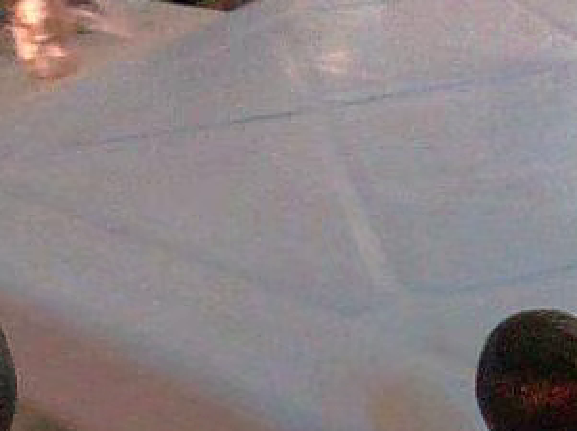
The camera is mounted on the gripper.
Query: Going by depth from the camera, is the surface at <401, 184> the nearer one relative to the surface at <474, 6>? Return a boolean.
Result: True
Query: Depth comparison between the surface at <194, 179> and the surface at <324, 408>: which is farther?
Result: The surface at <194, 179> is further.
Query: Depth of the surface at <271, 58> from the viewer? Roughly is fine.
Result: About 32 centimeters.
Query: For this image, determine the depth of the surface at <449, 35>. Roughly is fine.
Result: 33 centimeters or so.
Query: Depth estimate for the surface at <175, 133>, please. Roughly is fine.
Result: Maybe 26 centimeters.
